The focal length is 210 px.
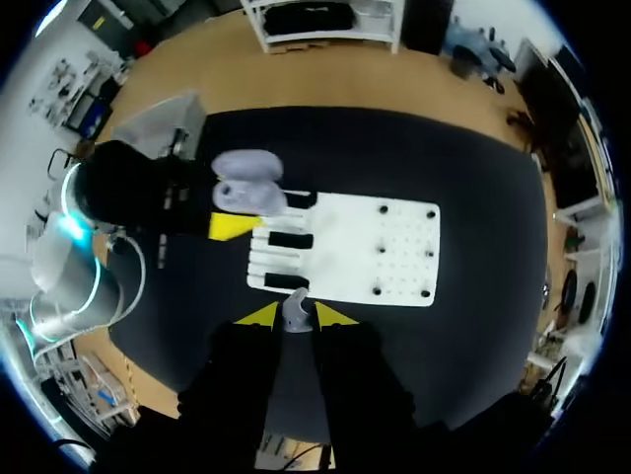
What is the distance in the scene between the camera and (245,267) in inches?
12.95

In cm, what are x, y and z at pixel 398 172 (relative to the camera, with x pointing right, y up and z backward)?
(15.6, 9.5, -30.9)

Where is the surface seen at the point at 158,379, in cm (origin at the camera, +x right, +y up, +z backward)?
(-36.3, -37.4, -32.2)

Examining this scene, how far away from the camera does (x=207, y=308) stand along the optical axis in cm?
32.8

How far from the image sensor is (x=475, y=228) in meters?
0.27

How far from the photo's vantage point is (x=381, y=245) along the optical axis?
0.961ft

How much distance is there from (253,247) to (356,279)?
0.17 m

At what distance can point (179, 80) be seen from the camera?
1530mm

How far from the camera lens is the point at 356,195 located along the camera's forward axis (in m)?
0.32

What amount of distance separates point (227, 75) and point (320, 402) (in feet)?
7.02

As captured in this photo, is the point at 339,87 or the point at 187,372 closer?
the point at 187,372

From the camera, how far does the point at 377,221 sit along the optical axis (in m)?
0.30

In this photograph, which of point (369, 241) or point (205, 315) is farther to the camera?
point (205, 315)

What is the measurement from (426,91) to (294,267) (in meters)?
1.61

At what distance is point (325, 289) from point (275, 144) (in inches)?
10.29

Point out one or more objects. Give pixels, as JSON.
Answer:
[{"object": "small pale earbud", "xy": [295, 308]}]

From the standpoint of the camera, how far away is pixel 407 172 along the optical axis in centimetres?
30.6

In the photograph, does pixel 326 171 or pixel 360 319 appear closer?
pixel 360 319
